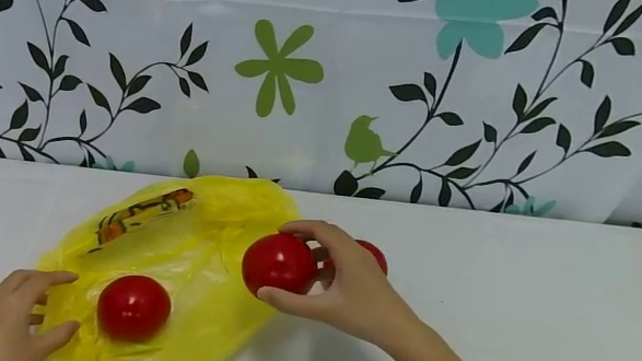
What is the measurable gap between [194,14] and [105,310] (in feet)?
1.144

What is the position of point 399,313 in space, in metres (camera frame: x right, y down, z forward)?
(0.057, 0.111, 0.427)

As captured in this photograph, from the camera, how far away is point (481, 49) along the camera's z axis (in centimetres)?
62.0

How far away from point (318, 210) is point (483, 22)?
33.5 cm

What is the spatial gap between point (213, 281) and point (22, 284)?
204mm

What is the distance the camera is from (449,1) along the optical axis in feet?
1.890

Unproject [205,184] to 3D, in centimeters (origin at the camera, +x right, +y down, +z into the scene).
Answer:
(-12.7, 0.5, 57.0)

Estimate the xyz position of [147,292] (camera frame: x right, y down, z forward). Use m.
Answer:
(-0.164, 0.118, 0.487)

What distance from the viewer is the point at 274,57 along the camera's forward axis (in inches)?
23.62

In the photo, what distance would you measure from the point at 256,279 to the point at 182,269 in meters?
0.135

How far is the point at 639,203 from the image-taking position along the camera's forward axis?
0.782 metres

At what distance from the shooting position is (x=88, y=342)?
462 millimetres

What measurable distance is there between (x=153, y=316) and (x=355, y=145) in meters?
0.346

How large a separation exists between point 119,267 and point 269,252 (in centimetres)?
18.9

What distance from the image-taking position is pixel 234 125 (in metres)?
0.660

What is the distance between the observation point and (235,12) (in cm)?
55.7

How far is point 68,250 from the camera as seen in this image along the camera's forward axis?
487 mm

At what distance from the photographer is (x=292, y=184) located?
2.356 ft
